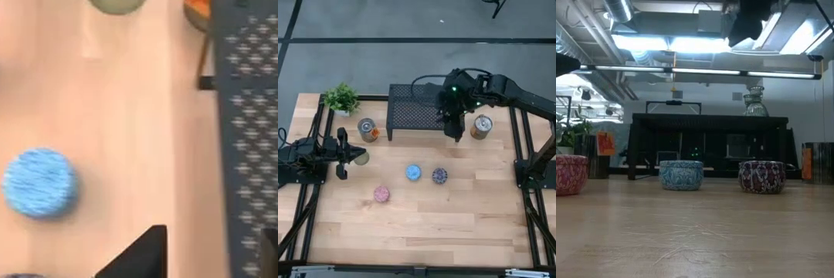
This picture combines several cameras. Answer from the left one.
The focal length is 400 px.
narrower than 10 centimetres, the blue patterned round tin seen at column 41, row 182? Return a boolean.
true
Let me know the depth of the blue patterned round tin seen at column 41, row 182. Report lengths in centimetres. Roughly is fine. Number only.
35
